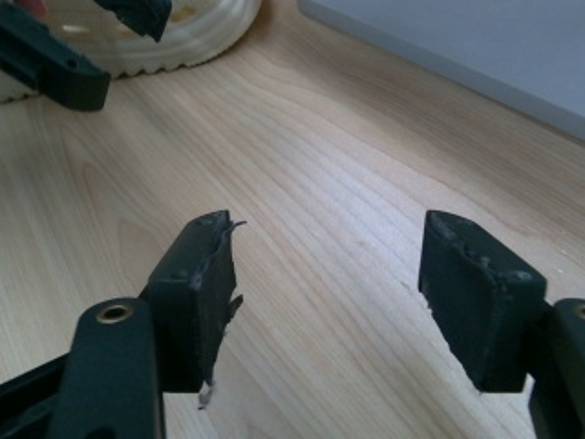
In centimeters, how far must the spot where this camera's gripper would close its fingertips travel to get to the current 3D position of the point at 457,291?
4.0

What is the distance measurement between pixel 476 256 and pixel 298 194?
0.396ft

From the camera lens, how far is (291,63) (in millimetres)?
235

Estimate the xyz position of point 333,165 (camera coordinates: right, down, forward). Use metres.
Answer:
(0.020, -0.026, 0.194)

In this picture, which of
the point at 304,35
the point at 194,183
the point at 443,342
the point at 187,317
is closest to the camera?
the point at 187,317

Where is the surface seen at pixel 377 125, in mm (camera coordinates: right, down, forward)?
(42, -47, 197)

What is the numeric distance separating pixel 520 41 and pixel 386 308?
14.0 centimetres

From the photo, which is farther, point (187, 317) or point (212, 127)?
point (212, 127)

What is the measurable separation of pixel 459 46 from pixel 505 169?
69mm

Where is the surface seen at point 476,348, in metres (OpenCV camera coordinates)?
(0.036, 0.025, 0.077)

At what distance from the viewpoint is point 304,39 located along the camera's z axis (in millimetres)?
242

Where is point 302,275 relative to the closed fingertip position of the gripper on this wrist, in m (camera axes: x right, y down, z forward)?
(-0.005, 0.018, 0.060)

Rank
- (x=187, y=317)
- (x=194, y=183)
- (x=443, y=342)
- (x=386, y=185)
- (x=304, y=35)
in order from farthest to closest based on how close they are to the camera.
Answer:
(x=304, y=35), (x=194, y=183), (x=386, y=185), (x=443, y=342), (x=187, y=317)

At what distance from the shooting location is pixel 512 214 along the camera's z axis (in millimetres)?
158

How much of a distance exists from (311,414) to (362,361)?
27 mm

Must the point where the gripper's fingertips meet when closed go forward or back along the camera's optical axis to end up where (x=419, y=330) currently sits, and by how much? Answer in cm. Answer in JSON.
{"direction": "forward", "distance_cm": 3.6}

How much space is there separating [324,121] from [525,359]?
15.8 cm

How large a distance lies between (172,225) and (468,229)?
155 millimetres

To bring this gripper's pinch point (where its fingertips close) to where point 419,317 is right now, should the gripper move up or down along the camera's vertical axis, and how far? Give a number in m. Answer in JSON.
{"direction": "down", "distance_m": 0.031}

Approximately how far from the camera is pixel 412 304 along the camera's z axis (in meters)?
0.154

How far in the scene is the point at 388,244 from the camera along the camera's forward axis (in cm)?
16.7

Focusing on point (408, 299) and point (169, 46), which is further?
point (169, 46)

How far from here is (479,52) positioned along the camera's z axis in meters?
0.188

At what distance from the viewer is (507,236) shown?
0.507 ft

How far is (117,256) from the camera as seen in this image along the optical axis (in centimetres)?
20.6

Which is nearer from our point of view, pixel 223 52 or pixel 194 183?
pixel 194 183

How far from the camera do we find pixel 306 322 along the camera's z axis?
16.2 centimetres
